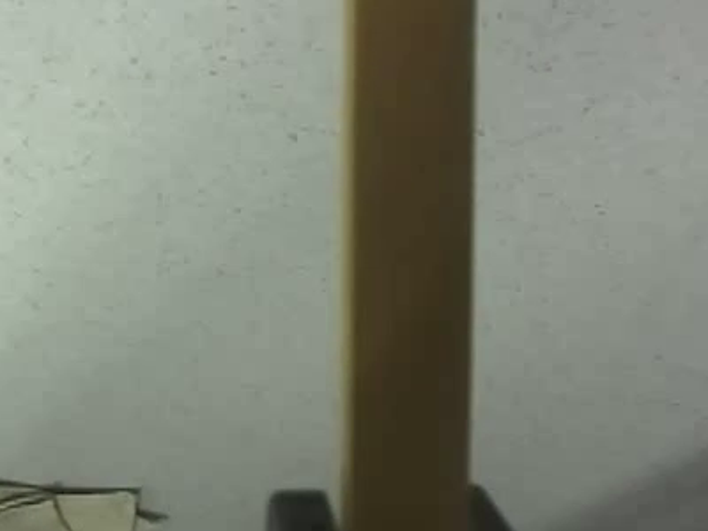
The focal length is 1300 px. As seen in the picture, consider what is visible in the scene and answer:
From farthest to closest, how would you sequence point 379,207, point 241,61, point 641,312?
point 641,312 → point 241,61 → point 379,207

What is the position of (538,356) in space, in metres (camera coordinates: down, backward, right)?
(0.038, -0.552, 0.074)

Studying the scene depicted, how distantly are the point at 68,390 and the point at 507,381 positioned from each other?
0.610 ft

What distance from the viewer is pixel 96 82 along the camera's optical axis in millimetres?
401

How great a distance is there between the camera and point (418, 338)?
0.140 metres

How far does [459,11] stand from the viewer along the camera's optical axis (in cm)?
13.4

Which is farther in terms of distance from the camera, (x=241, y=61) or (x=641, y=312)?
(x=641, y=312)

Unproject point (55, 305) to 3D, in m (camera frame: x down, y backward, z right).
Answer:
(0.015, -0.491, -0.114)

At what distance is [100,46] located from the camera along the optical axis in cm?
39.0

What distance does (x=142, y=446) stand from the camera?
0.585 metres

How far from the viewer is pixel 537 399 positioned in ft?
1.895

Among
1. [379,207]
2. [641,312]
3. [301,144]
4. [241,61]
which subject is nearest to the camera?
[379,207]

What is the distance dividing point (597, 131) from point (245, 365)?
0.173 meters

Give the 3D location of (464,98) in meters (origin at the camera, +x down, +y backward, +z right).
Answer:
(-0.016, -0.135, 0.010)

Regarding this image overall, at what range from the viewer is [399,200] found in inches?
5.36

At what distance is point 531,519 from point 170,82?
1.152ft

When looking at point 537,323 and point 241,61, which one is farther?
point 537,323

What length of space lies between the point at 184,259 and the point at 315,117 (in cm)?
8.4

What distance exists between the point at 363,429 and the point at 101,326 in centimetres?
37.6

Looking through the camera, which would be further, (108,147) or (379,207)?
(108,147)

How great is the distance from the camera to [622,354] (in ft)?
1.818

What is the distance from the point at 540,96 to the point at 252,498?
0.937ft

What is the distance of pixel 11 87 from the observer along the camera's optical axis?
0.399 metres
